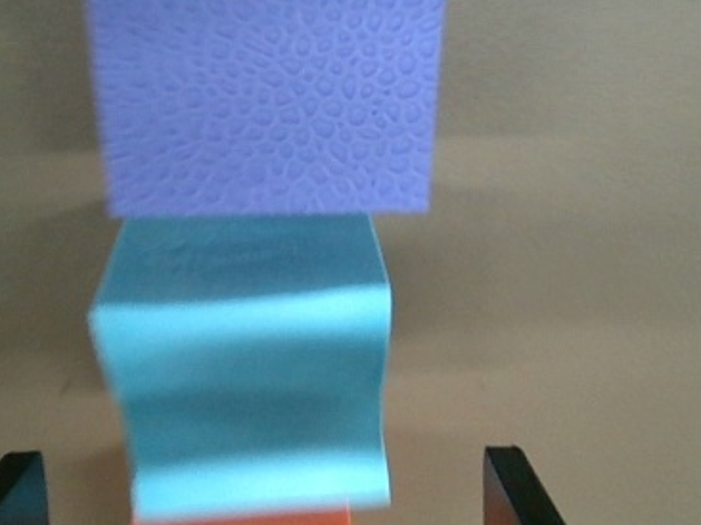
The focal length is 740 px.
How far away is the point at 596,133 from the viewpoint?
0.680 ft

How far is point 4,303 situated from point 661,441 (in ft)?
0.731

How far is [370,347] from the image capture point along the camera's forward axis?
0.144 m

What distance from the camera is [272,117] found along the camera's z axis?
134 mm

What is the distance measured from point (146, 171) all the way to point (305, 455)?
0.213 ft

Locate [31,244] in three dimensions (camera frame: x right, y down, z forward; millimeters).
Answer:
(-92, -5, 209)

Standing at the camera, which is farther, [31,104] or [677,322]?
[677,322]

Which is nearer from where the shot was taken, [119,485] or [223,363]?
[223,363]

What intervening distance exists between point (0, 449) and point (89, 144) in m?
0.116

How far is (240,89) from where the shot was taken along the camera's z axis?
0.131 meters

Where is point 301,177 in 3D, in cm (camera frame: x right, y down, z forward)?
(-0.9, -1.6, 14.0)

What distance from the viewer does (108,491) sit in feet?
0.846

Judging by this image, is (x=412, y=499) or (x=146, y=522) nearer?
(x=146, y=522)

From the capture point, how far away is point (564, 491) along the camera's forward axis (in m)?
0.278

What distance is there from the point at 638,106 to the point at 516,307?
0.230 feet

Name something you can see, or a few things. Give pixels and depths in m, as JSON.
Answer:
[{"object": "purple block", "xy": [265, 48], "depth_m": 0.127}]

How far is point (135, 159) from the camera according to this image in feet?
0.444

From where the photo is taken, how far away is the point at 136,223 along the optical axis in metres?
0.148
